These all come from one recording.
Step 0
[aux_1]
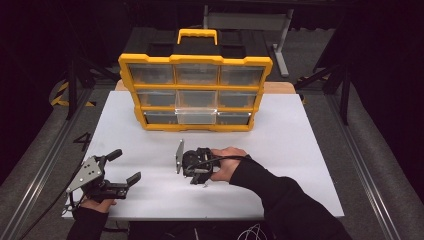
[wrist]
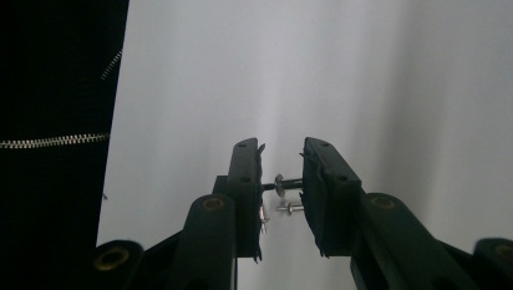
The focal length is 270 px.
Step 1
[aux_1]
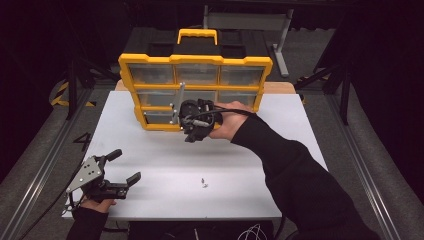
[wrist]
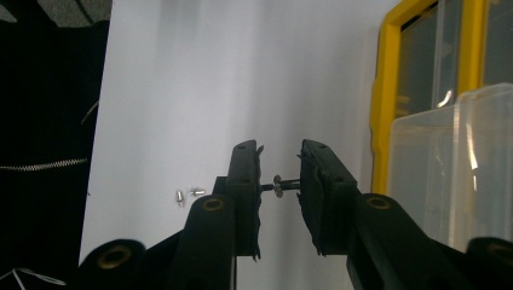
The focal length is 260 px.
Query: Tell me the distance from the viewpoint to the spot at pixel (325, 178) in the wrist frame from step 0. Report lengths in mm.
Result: 81 millimeters
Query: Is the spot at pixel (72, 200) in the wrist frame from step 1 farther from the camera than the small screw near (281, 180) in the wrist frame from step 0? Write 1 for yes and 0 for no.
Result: 1
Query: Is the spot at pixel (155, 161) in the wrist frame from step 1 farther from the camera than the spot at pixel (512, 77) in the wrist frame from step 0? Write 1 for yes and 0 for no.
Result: 1
